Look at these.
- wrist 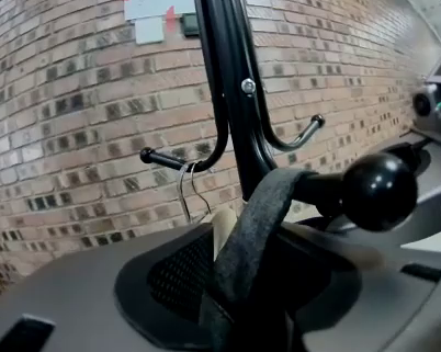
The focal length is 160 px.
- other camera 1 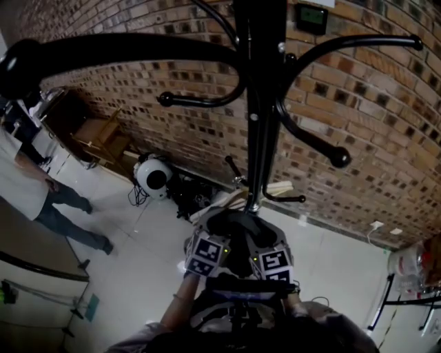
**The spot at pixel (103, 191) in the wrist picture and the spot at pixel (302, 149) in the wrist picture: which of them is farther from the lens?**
The spot at pixel (302, 149) in the wrist picture.

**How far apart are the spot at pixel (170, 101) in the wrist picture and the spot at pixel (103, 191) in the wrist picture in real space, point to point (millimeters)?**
367 mm.

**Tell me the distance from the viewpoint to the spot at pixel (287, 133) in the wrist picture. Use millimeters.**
596 mm.

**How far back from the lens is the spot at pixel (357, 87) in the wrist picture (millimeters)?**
627 mm.

